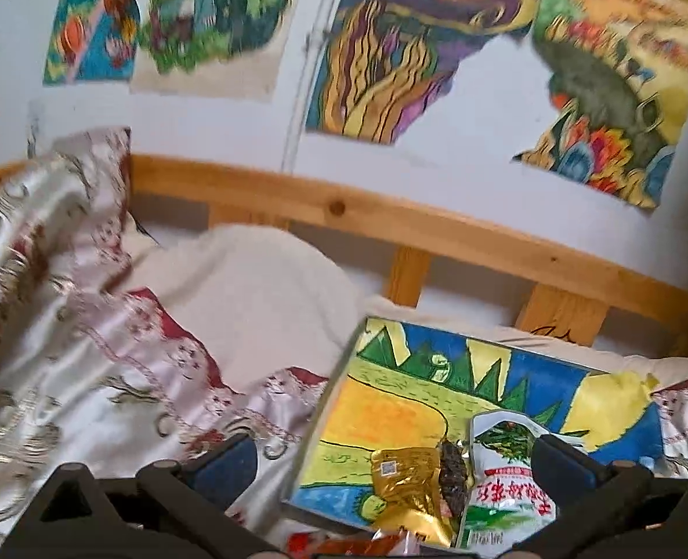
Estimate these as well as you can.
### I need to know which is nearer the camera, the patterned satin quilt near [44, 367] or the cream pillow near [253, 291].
the patterned satin quilt

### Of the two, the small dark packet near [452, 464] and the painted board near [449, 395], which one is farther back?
the painted board

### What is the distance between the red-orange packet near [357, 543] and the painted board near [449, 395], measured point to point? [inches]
around 8.4 inches

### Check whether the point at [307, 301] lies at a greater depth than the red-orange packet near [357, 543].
yes

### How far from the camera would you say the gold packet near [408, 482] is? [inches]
around 13.2 inches

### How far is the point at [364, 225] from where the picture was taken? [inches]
around 21.4 inches

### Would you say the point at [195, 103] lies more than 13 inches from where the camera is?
yes

